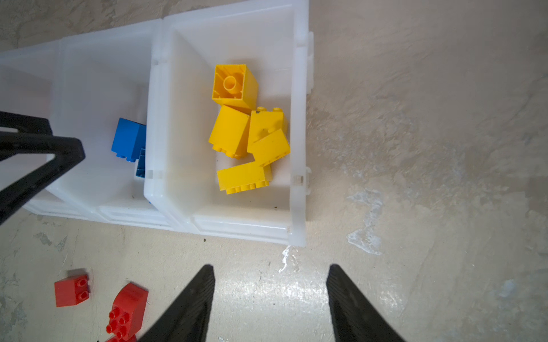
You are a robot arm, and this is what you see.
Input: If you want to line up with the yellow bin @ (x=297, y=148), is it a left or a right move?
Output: right
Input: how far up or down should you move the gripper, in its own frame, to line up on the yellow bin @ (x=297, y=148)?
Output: 1.6 inches up
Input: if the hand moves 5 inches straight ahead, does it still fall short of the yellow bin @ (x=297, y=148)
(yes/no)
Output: no
